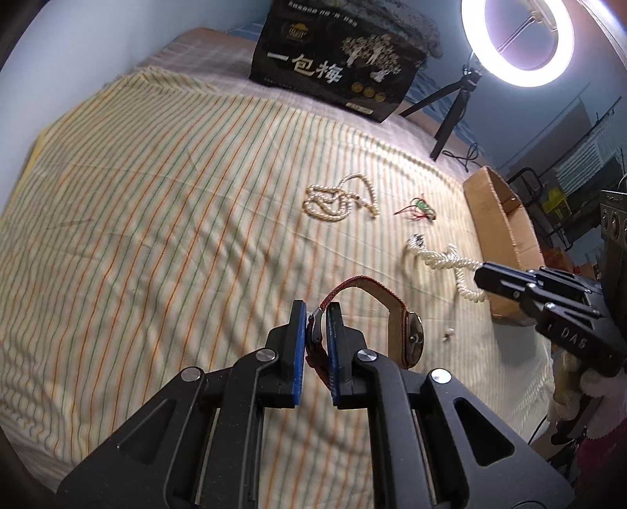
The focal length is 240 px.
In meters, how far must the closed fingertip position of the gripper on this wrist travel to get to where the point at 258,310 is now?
0.045

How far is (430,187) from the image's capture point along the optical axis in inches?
12.32

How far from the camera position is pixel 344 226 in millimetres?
217

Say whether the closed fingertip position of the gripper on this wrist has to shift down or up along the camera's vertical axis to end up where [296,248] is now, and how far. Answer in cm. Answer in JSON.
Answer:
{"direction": "up", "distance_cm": 3.4}

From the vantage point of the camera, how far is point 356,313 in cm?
18.2

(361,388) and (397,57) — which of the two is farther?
(397,57)

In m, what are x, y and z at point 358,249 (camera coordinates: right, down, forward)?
(0.039, 0.002, 0.211)

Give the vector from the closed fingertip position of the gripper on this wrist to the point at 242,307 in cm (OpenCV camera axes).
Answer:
(-4.7, 0.5, 2.1)

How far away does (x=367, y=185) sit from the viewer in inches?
10.19

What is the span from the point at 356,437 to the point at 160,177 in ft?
0.832

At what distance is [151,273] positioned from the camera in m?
0.134

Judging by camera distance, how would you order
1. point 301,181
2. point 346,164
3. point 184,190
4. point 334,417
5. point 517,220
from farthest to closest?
point 517,220
point 346,164
point 301,181
point 184,190
point 334,417

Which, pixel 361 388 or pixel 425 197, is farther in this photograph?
pixel 425 197

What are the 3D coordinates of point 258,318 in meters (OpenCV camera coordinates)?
(-0.037, 0.047, 0.153)

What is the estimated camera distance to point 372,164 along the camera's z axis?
28.1 centimetres

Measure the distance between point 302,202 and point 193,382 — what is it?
0.171 m

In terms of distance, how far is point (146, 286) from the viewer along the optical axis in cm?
12.9

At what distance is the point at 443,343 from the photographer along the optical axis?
202mm

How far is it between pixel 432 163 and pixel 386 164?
139mm

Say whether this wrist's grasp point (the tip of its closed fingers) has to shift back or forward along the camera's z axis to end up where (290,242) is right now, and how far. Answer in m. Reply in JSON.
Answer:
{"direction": "forward", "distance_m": 0.057}

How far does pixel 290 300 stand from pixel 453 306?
0.597 feet

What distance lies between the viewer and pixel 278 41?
23.4cm

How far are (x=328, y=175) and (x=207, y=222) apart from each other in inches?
5.22

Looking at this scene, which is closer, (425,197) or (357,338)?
(357,338)

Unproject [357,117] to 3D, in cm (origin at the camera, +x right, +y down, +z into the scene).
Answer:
(6.9, -20.5, 33.8)

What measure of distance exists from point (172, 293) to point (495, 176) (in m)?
0.507

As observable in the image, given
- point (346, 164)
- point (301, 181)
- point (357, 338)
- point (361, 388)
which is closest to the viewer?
point (361, 388)
